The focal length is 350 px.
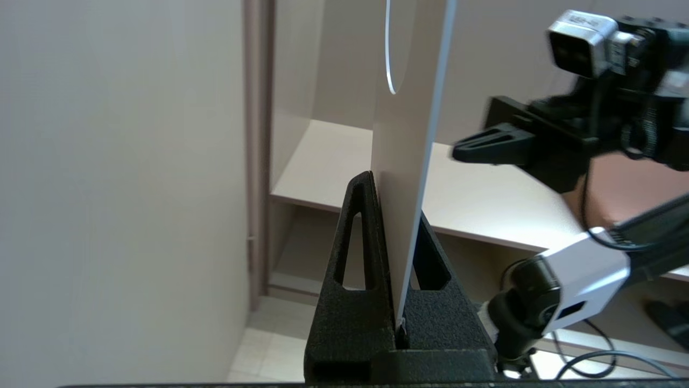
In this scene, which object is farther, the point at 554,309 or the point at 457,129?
the point at 457,129

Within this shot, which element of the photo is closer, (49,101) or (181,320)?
(49,101)

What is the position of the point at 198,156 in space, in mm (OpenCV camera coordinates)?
(-209, -61, 500)

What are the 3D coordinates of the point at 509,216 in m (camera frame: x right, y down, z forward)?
(0.435, 0.046, 0.917)

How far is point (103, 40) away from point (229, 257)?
1.612 feet

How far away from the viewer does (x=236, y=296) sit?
31.87 inches

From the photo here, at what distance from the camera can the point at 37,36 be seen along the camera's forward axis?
0.237 metres

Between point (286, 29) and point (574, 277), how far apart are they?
62.0 centimetres

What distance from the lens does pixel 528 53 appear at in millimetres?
952

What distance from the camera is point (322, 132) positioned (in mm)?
1031

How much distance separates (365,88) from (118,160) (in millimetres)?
796

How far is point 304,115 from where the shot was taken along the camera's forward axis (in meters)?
0.966

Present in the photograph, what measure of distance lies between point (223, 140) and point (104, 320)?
0.308 meters

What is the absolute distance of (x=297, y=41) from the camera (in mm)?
756

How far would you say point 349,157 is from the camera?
3.182 ft

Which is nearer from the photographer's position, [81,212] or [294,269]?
[81,212]

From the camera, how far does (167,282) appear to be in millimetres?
483
